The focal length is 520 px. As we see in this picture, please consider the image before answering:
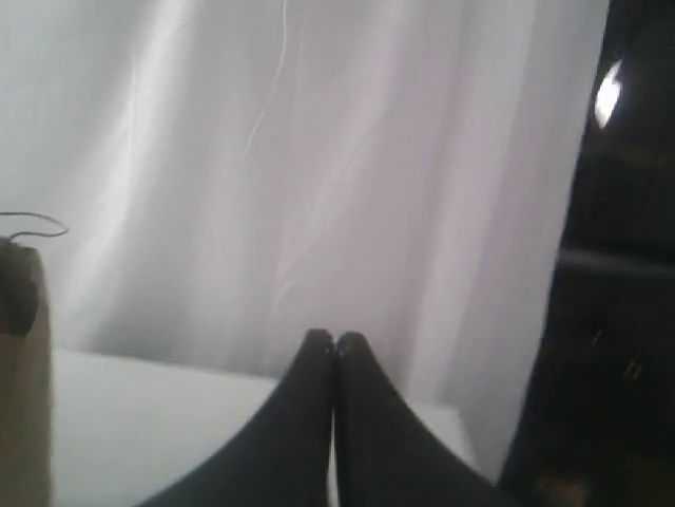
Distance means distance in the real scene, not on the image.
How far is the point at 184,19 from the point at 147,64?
8.6 cm

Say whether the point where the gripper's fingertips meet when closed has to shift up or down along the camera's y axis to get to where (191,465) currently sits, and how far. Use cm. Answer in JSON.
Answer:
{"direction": "down", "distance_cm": 23.3}

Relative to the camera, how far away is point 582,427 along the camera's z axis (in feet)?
6.781

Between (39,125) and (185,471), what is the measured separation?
559mm

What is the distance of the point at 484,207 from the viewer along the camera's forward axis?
2.514 ft

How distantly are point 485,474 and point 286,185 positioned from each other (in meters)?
0.584

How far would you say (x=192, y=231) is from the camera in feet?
2.679

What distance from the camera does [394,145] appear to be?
0.755 metres

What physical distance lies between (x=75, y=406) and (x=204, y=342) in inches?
9.04

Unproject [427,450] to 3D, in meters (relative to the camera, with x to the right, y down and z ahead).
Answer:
(0.013, 0.031, 0.073)

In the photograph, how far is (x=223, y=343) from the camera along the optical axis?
854 millimetres

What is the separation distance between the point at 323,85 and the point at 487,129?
0.243 meters

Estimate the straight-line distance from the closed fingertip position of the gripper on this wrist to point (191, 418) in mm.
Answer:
627

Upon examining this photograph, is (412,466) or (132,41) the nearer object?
(412,466)

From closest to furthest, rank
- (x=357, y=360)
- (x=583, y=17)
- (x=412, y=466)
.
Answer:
1. (x=412, y=466)
2. (x=357, y=360)
3. (x=583, y=17)

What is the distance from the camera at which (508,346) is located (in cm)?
81.8

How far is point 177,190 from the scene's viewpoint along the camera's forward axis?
80.4 cm

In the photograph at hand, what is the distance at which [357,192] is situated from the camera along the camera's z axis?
77.5cm

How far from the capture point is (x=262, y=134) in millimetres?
772

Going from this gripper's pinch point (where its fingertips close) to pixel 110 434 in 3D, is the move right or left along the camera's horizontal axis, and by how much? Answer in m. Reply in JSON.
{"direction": "left", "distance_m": 0.266}

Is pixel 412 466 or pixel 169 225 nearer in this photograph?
pixel 412 466

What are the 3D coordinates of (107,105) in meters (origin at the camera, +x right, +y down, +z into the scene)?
(-0.345, -0.190, 0.787)

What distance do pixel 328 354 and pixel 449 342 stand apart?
0.752 metres

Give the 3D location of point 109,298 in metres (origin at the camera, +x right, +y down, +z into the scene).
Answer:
(-0.372, 0.109, 0.856)

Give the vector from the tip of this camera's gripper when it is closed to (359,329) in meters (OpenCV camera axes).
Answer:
(0.037, 0.123, 0.706)

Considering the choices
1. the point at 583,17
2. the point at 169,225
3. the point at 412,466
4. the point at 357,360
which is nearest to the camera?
the point at 412,466

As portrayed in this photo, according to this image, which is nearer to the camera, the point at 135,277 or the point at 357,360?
the point at 357,360
